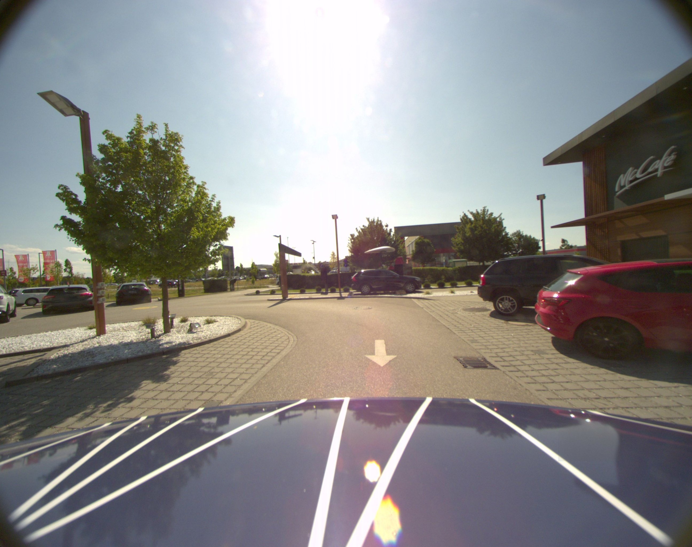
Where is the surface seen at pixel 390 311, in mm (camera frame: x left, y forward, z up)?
(-1707, 9580, -1401)

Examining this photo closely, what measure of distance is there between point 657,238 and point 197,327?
2209 cm

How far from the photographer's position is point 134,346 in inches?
225

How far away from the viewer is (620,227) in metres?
14.8

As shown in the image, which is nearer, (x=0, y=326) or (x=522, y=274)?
(x=522, y=274)

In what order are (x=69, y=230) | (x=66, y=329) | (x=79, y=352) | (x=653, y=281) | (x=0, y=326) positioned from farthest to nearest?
1. (x=0, y=326)
2. (x=66, y=329)
3. (x=79, y=352)
4. (x=69, y=230)
5. (x=653, y=281)

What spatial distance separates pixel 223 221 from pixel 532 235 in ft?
244

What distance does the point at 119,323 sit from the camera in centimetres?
940

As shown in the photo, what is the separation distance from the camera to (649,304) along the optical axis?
3.48 metres

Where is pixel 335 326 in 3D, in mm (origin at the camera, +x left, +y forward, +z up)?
(364, 7519, -1541)

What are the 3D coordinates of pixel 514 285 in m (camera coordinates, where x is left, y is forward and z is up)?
(-4.53, 6.60, -0.27)

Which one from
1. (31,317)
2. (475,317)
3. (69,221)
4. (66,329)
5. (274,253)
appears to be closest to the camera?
(69,221)

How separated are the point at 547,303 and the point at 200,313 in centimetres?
1235

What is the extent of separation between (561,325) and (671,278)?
142cm

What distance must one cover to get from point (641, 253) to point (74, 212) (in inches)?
944

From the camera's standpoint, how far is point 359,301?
41.5 ft

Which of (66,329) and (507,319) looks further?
(66,329)

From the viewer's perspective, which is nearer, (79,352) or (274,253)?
(79,352)

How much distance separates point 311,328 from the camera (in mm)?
7302

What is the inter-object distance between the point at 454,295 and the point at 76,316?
19.0 metres

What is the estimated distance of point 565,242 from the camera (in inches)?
1906

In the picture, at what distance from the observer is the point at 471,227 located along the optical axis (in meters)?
21.2

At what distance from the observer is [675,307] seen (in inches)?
129
